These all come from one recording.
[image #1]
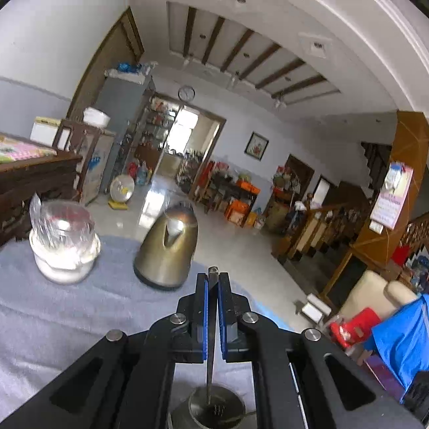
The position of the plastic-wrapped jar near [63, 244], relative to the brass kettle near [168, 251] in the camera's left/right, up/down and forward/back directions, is 7.4in to the left, 0.9in up and 6.3in back.
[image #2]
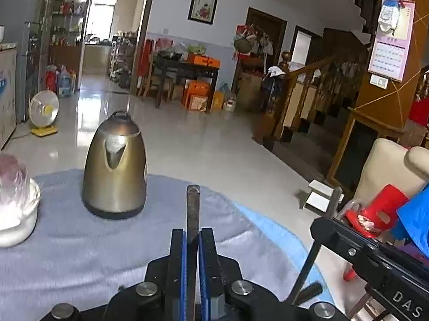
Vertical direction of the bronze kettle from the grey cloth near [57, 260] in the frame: up
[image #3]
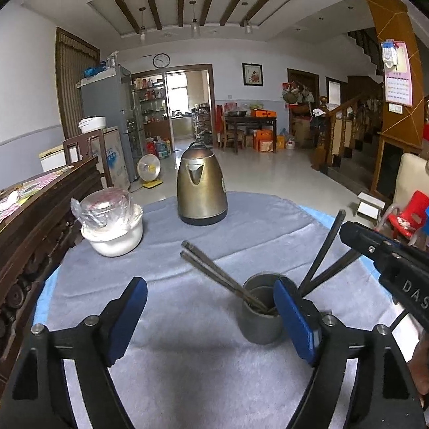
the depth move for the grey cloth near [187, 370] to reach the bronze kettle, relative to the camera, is farther
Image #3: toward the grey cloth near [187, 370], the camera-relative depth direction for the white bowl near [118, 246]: closer
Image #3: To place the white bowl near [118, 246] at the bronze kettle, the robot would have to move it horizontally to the right in the image.
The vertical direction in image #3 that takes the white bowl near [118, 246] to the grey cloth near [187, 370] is down.
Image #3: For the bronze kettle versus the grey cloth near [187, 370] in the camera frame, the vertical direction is up.
